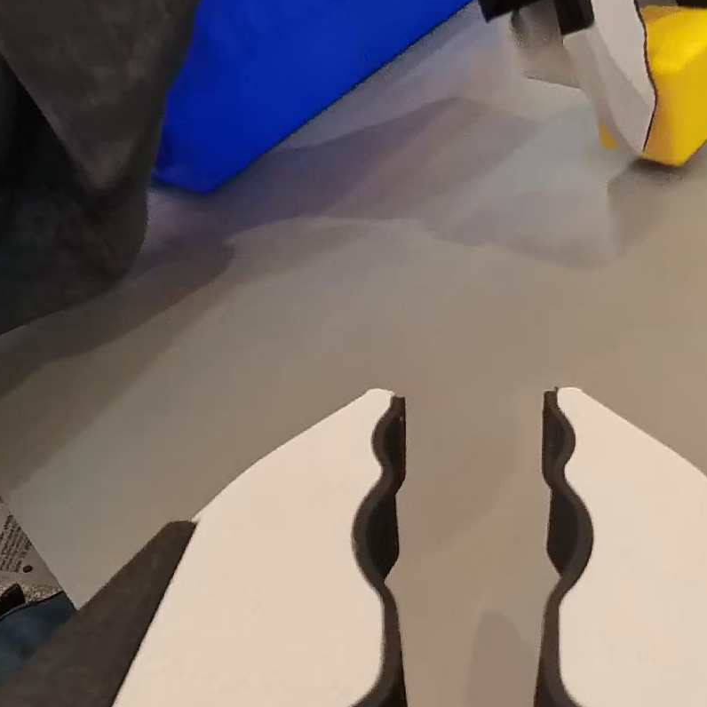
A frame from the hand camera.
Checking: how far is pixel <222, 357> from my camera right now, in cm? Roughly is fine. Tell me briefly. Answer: 32 centimeters, roughly.
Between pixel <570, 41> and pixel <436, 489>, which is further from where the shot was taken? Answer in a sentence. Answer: The more distant is pixel <570, 41>.
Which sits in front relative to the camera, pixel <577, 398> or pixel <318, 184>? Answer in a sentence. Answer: Pixel <577, 398> is in front.
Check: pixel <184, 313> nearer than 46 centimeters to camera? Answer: Yes.
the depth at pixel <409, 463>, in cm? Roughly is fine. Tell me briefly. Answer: Looks like 23 centimeters.
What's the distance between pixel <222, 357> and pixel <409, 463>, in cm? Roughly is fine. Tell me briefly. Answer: 12 centimeters
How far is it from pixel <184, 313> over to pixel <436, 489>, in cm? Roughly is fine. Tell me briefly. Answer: Roughly 18 centimeters in a straight line.
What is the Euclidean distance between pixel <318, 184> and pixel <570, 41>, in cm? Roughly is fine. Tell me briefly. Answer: Looks like 17 centimeters.
